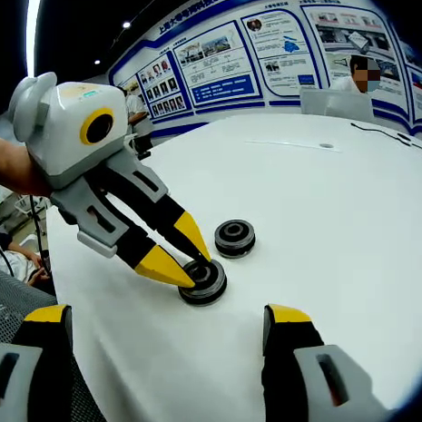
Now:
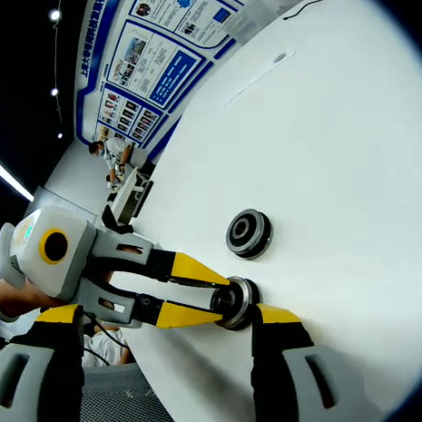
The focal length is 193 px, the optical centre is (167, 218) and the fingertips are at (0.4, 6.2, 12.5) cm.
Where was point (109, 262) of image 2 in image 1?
[116, 180]
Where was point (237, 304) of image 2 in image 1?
[209, 281]
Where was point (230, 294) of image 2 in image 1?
[206, 270]
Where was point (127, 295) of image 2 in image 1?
[123, 219]
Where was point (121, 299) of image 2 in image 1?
[114, 220]
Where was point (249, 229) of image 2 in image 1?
[240, 234]
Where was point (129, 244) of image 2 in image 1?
[146, 177]
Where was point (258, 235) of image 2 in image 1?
[244, 243]
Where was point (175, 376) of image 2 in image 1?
[97, 322]
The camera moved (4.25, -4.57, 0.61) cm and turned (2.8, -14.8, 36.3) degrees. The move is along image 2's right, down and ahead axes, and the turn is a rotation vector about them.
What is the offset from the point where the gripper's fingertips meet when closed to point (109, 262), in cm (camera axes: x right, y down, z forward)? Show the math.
Same point in image 1: (116, 180)
Lens distortion: small
Corrected for the turn = (116, 180) rotated by (-2.8, 14.8, -36.3) degrees = (155, 211)
Disparity in y = 211 − 262 = -51 px
Pixels from centre = 211 − 218 = -7 px
Depth = (focal length × move down − pixels from centre × move ahead) ÷ disparity = (193 × (-4.57) − (-7) × 0.61) ÷ (-51) = (-882.01 − (-4.27)) ÷ (-51) = -877.74 ÷ (-51) = 17.2 cm
Right of the camera ≈ -5.5 cm
Down from the camera ≈ 4.2 cm
From the fingertips = (right, down, depth) − fingertips = (-5.5, 4.2, 17.2) − (0.4, 6.2, 12.5) = (-5.9, -2.0, 4.7) cm
Between the fingers? no
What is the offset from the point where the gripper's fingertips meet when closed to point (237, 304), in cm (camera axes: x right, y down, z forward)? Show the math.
Same point in image 1: (209, 281)
Lens distortion: noticeable, but triangulation still works here
Corrected for the turn = (209, 281) rotated by (-2.8, 14.8, -36.3) degrees = (301, 240)
Disparity in x = 301 − 237 = 64 px
Pixels from centre = 301 − 167 = 134 px
Depth = (focal length × move right − pixels from centre × move ahead) ÷ disparity = (193 × 4.25 − 134 × 0.61) ÷ 64 = (820.25 − 81.74) ÷ 64 = 738.51 ÷ 64 = 11.5 cm
Right of the camera ≈ 4.7 cm
Down from the camera ≈ 5.8 cm
From the fingertips = (right, down, depth) − fingertips = (4.7, 5.8, 11.5) − (0.4, 6.2, 12.5) = (4.3, -0.4, -1.0) cm
Between the fingers? maybe
